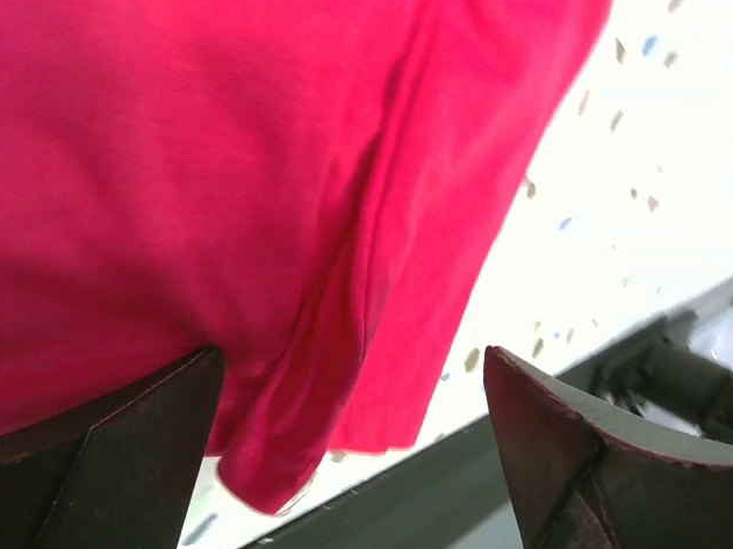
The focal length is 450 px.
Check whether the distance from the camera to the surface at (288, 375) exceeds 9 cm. yep
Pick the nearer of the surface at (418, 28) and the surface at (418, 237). the surface at (418, 28)
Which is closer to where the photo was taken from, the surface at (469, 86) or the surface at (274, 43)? the surface at (274, 43)
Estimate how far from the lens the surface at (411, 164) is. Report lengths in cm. ~14.8 cm
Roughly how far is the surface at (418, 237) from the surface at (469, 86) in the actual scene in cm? ~5.4 cm
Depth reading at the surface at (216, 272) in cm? ~13.0 cm
